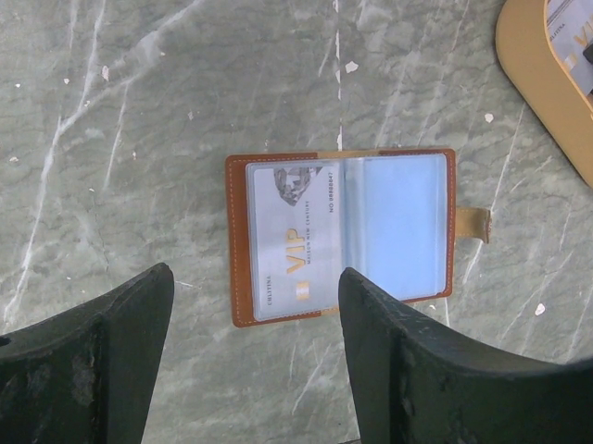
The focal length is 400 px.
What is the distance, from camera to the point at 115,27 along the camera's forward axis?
0.21 meters

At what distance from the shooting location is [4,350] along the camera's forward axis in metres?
0.07

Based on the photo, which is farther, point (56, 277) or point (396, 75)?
point (396, 75)

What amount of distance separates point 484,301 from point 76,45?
12.51 inches

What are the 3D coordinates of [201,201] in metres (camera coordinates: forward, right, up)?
(0.231, -0.056, 0.012)

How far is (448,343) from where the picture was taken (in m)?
0.08

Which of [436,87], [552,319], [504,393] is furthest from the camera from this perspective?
[552,319]

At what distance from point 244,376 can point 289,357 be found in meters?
0.03

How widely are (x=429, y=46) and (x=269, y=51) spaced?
112mm

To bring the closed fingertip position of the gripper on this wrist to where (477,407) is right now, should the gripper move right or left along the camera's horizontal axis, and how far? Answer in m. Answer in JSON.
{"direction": "right", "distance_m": 0.039}

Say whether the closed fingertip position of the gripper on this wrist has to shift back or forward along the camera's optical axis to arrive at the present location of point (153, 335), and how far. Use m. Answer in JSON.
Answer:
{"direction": "back", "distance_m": 0.029}

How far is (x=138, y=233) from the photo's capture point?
0.22 metres

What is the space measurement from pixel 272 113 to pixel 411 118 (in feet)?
0.32

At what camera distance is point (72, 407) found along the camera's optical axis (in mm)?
71

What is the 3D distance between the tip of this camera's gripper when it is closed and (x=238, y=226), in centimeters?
8.8

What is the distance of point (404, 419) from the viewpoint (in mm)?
77

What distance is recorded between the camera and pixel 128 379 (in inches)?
3.89

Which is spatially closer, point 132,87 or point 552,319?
point 132,87

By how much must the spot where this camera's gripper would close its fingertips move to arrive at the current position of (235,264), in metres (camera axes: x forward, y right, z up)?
(0.088, -0.021, -0.007)

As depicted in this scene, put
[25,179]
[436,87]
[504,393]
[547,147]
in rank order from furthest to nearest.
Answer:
[547,147], [436,87], [25,179], [504,393]

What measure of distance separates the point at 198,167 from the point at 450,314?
0.688ft

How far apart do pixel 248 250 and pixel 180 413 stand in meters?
0.11

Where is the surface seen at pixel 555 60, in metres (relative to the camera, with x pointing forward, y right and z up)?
(0.252, 0.157, 0.098)

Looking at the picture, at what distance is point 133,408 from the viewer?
4.08 inches

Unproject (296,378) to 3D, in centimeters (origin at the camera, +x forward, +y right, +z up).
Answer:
(26.4, -0.1, -10.4)

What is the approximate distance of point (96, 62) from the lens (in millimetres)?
205
